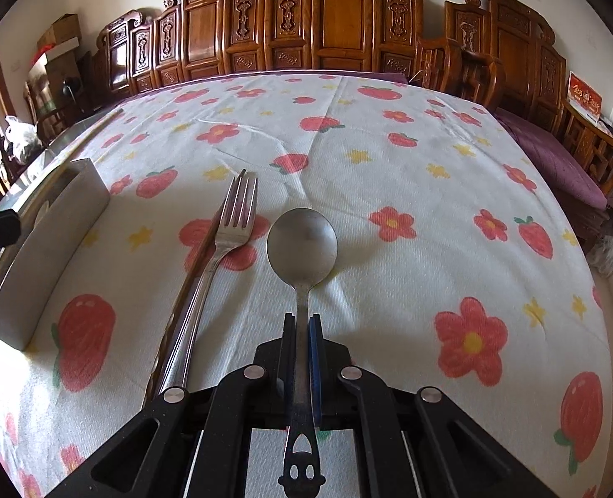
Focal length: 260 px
distance camera the spot at pixel x=406, y=116
Use inches.
Answer: Around 12.4 in.
So how far away from us is the steel spoon at x=302, y=245 in this picture, in inches?
Answer: Around 6.0 in.
The spot at pixel x=451, y=72 is how far from the camera, in inches?
Answer: Around 16.9 in.
What's the depth of the steel fork at x=237, y=224 in this frame, in inches?
Answer: Around 7.1 in.
Find the real distance, not the image one, between the steel spoon at x=302, y=245 and the steel fork at x=237, y=224. Use inches.
Answer: Around 2.3 in.
The spot at pixel x=359, y=426 is how far from the camera, in inches?
Answer: Around 2.4 in.
